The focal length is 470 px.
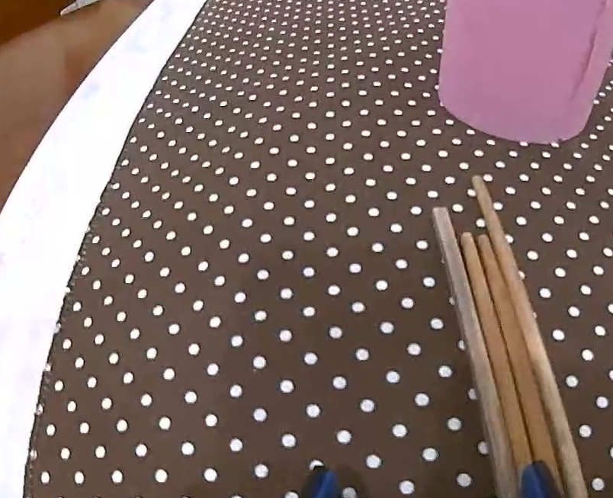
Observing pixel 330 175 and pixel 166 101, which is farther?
pixel 166 101

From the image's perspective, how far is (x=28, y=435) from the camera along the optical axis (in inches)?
5.65

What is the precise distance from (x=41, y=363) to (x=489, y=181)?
0.196 m

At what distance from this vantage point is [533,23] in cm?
15.8

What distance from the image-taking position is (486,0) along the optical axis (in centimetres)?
16.6

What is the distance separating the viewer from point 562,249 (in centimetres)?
15.9

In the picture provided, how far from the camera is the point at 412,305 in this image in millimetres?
153

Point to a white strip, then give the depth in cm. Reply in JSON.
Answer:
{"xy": [33, 275], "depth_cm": 19.3}

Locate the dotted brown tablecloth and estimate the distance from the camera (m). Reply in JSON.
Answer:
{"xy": [285, 275], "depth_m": 0.167}

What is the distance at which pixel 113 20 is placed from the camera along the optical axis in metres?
0.415

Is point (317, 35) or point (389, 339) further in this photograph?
point (317, 35)

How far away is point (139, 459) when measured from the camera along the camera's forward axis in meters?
0.132

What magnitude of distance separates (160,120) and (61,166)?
2.49 inches

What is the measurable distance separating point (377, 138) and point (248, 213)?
69 mm

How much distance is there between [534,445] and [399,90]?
18.9 cm

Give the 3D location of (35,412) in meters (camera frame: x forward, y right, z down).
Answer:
(0.149, -0.106, 0.052)

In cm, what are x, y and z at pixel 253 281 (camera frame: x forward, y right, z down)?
(16.7, -1.9, 1.1)

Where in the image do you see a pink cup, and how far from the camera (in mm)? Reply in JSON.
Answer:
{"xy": [537, 20], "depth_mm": 157}

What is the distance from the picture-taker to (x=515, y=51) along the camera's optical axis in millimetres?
172

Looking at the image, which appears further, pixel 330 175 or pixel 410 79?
pixel 410 79
